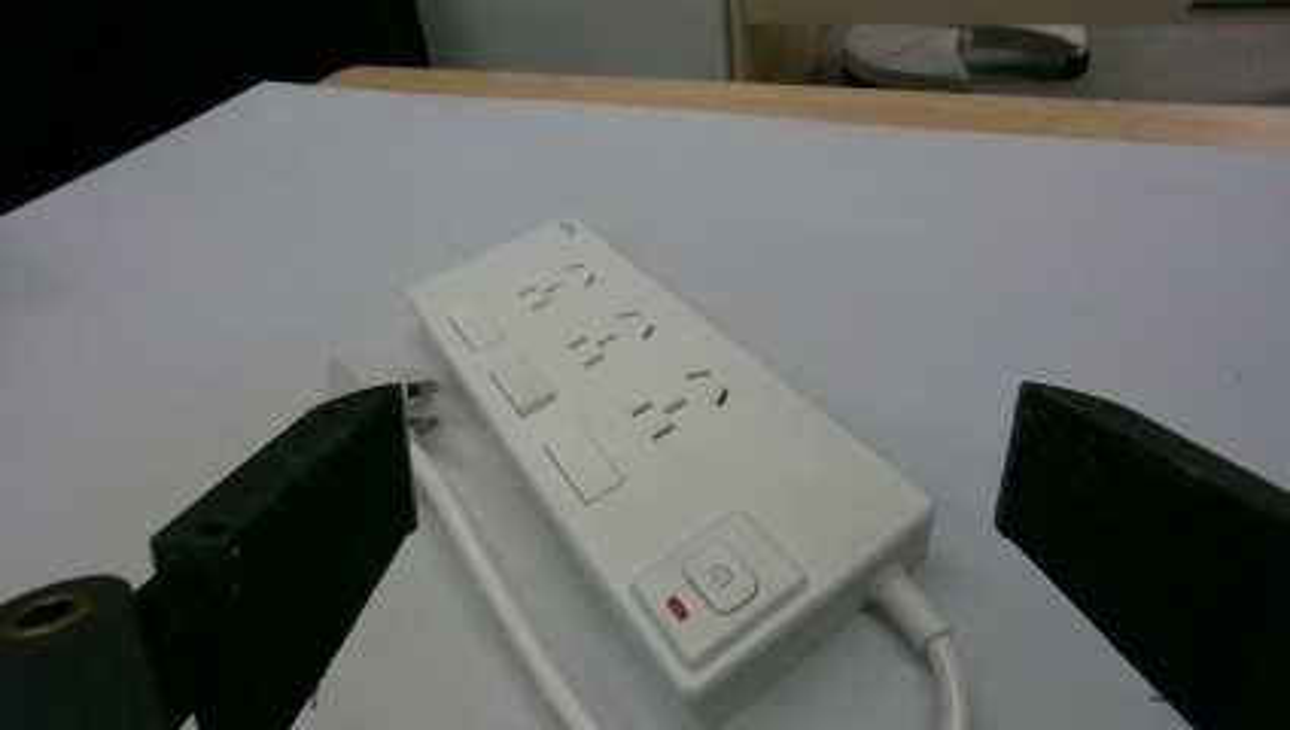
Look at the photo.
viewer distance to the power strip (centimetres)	18
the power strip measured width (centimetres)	8
